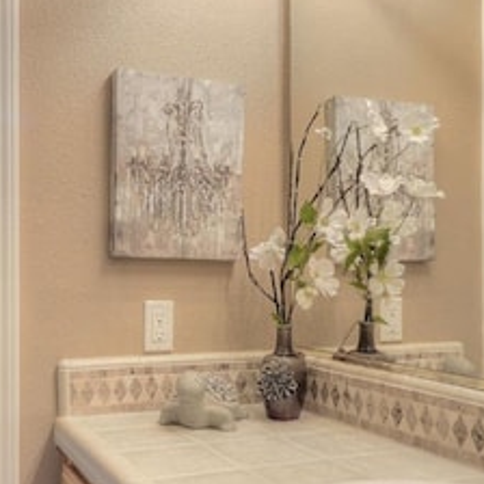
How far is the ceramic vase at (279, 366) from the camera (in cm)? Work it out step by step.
Endpoints: (285, 323), (280, 421)
Actual span ≈ 21.1 cm
Span in pixels = √((285 − 280)² + (421 − 323)²) = 98 px
Focal length ≈ 620 px
Distance from the camera = focal length × actual span / span in pixels = 620 × 21.1 / 98 = 133.5 cm
